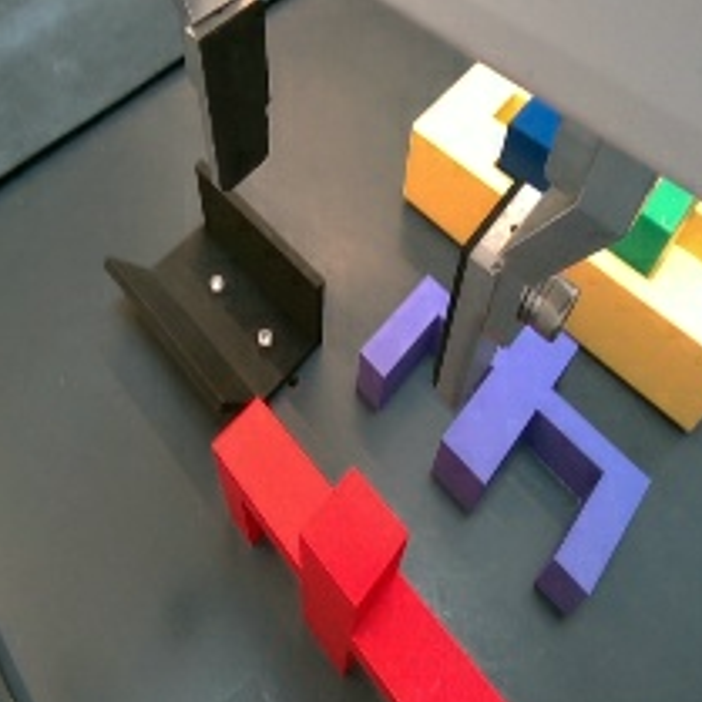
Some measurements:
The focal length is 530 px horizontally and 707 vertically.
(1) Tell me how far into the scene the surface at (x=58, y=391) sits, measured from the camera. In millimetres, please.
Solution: I'd estimate 330 mm.
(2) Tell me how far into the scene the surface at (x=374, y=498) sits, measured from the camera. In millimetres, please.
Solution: I'd estimate 206 mm.
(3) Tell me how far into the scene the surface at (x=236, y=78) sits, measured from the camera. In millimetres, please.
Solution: I'd estimate 168 mm.
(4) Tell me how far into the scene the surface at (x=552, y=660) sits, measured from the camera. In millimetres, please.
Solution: I'd estimate 280 mm.
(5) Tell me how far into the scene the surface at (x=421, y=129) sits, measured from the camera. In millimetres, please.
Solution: I'd estimate 381 mm.
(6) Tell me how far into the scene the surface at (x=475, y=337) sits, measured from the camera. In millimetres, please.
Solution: I'd estimate 129 mm.
